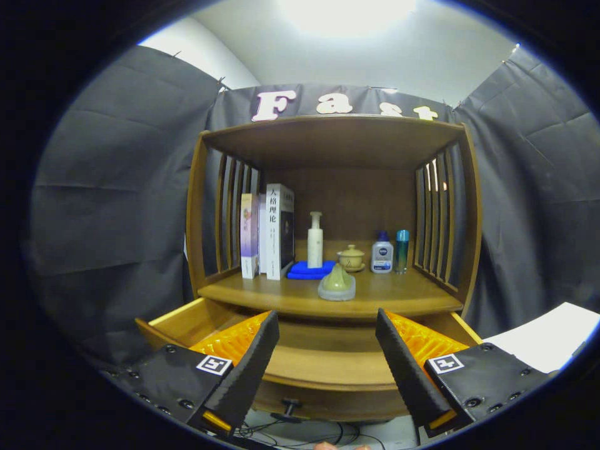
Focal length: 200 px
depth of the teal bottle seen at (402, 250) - 501 millimetres
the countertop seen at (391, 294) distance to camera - 356 millimetres
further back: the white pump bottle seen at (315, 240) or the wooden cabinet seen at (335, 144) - The white pump bottle
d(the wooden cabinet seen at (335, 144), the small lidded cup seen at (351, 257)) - 332 millimetres
